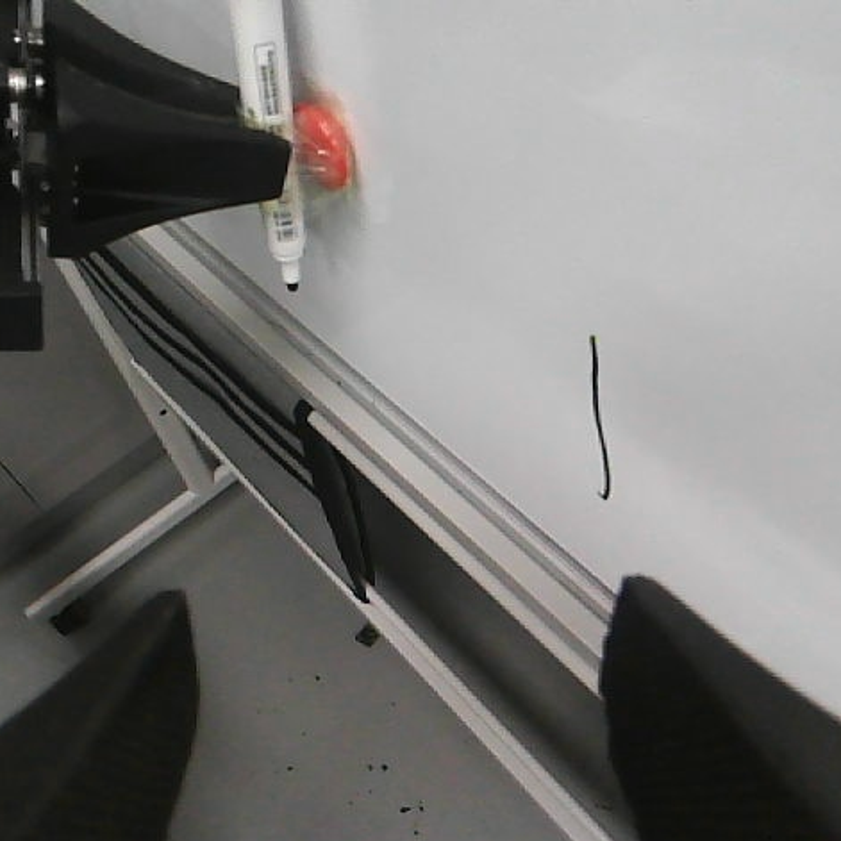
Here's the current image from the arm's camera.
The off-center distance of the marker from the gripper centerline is 0.041 m to the left.
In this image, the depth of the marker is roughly 0.253 m.
